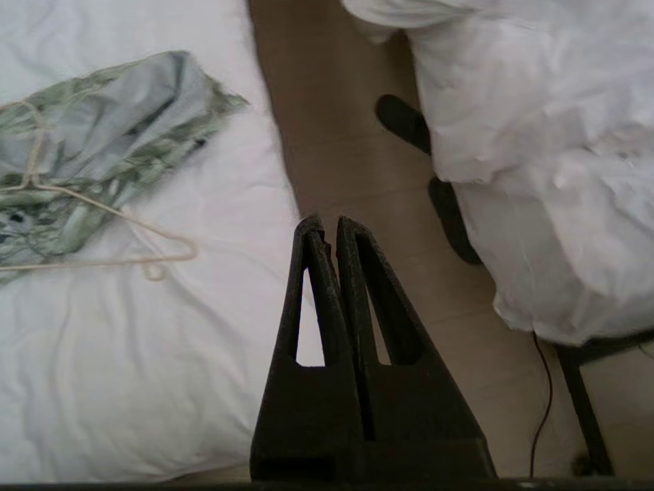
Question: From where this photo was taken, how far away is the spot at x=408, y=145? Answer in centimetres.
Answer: 141.9 centimetres

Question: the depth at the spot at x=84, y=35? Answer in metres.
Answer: 0.657 metres

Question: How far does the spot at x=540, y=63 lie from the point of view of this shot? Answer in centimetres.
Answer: 73.1 centimetres

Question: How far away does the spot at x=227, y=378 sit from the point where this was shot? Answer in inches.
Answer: 21.9 inches

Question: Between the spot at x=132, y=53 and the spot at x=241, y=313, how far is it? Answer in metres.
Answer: 0.441 metres

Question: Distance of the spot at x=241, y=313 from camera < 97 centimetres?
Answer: Yes

